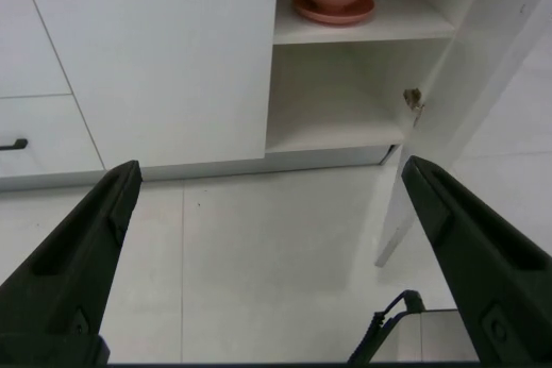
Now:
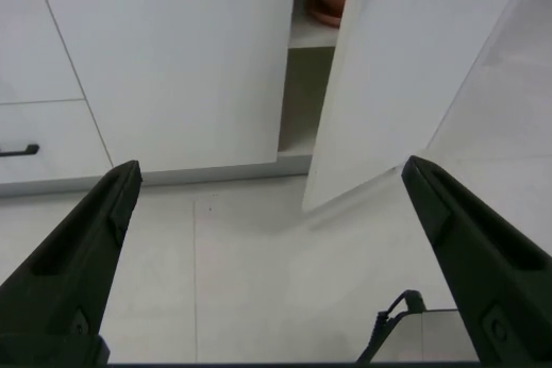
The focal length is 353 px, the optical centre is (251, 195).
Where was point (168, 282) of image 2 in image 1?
[155, 277]
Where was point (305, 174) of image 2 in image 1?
[295, 172]
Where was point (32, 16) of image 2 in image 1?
[17, 11]
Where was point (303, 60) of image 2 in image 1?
[290, 55]
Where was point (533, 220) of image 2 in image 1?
[521, 218]
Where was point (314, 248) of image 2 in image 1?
[301, 244]
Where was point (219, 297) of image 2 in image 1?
[206, 292]
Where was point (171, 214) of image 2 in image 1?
[160, 210]
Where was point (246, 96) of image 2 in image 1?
[233, 92]
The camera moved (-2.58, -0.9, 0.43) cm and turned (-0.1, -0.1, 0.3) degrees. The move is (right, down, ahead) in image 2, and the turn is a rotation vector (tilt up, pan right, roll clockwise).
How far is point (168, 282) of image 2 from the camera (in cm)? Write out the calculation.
Match in image 1: (155, 277)
Lens distortion: small
Corrected for the turn = (155, 277) rotated by (0.1, 0.1, -0.3) degrees = (156, 277)
Shift in x = 156 - 168 = -12 px
Pixels from centre = 156 - 251 = -95 px
Depth = (focal length × move right - pixels from centre × move ahead) / shift = (353 × (-2.58) - (-95) × 0.43) / (-12) = (-910.74 - (-40.85)) / (-12) = -869.89 / (-12) = 72.5 cm
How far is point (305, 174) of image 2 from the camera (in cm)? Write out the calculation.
Match in image 1: (295, 172)
Lens distortion: small
Corrected for the turn = (295, 172) rotated by (0.1, 0.1, -0.3) degrees = (296, 171)
Shift in x = 296 - 305 = -9 px, too small to triangulate
Depth by eye ≈ 93.3 cm
